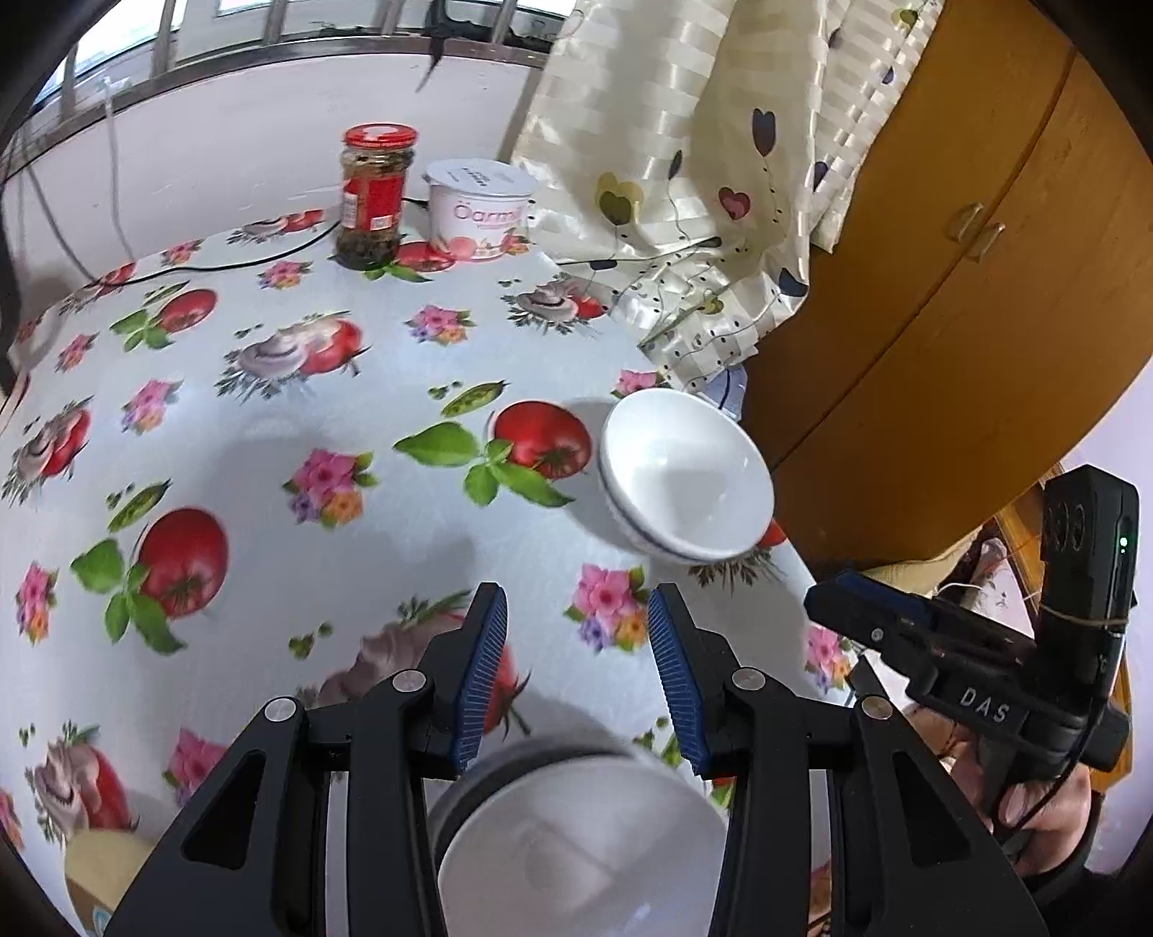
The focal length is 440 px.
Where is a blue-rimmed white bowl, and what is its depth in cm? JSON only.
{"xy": [685, 483], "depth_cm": 28.9}
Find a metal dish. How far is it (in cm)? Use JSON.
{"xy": [476, 779], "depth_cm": 14.6}
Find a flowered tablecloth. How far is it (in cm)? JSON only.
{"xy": [303, 403], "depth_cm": 25.2}
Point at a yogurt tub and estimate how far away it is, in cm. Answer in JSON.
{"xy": [480, 209], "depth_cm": 34.8}
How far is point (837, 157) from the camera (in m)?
0.529
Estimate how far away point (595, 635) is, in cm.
23.3
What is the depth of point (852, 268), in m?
0.683
